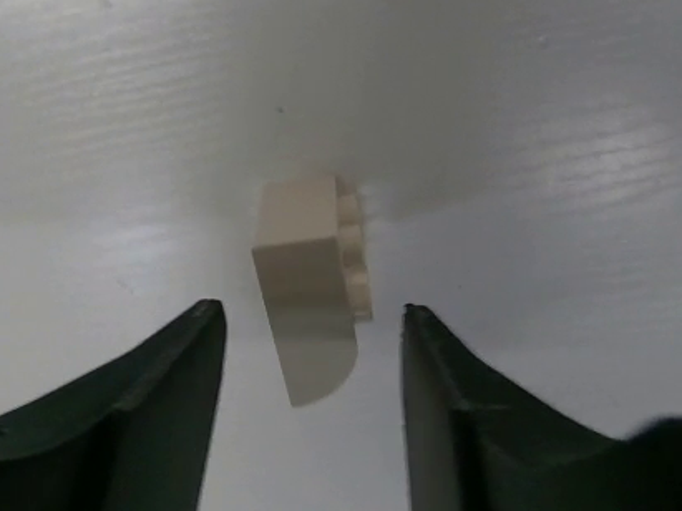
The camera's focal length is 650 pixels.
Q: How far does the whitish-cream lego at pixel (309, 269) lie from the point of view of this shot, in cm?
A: The estimated depth of the whitish-cream lego at pixel (309, 269) from the camera is 14.3 cm.
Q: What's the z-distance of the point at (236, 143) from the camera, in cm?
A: From the viewpoint of this photo, the point at (236, 143) is 16.0 cm away.
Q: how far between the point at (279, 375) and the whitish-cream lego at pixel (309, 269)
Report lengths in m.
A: The direct distance between the point at (279, 375) and the whitish-cream lego at pixel (309, 269) works out to 0.066 m.
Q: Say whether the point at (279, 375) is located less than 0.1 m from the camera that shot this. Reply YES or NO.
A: NO
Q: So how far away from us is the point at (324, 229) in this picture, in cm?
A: The point at (324, 229) lies at roughly 14.2 cm from the camera.
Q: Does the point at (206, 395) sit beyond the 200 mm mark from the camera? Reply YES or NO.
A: NO
